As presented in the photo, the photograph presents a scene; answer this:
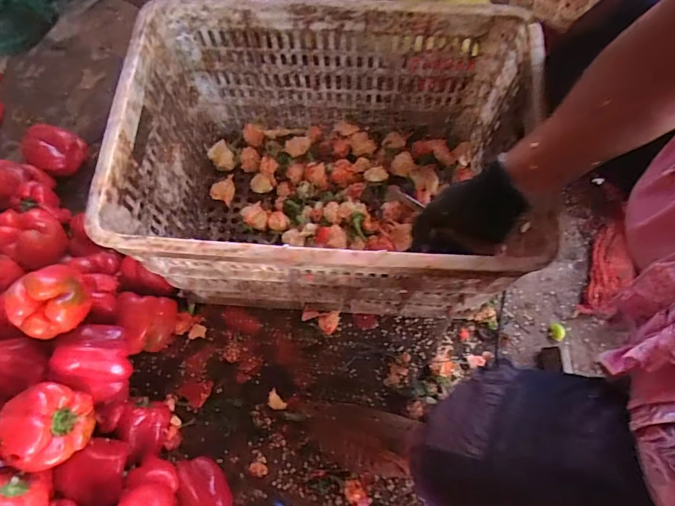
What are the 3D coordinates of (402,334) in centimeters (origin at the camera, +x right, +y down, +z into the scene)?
(10.8, 13.5, 71.0)

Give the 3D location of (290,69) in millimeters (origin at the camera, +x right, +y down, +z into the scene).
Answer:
(-73, -284, 679)

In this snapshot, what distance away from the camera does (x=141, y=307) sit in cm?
65.1

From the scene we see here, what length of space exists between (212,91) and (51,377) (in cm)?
49.3

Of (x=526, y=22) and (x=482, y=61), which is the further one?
(x=482, y=61)

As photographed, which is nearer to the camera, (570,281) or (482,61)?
(482,61)

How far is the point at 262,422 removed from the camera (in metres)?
0.666

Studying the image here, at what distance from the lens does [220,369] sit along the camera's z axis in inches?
27.63

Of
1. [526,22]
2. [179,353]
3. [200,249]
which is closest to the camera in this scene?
[200,249]

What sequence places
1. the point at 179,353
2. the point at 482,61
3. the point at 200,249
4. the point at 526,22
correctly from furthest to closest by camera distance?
the point at 179,353, the point at 482,61, the point at 526,22, the point at 200,249

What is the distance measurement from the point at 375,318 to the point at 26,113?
0.766 m

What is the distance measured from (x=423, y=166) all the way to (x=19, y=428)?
2.218 feet

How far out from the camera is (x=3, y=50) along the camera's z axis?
0.949m

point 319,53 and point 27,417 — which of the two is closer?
point 27,417

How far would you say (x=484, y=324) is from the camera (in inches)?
28.41

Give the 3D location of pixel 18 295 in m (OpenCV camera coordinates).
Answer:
(-0.394, 0.053, 0.530)

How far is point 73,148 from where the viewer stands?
2.624 feet

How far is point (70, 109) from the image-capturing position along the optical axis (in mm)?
856

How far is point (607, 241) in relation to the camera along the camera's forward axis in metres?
0.758

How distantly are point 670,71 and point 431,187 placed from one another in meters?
0.421

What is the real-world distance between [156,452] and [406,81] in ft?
2.224

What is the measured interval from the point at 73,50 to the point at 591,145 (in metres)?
1.004

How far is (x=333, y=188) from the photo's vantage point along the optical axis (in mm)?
747
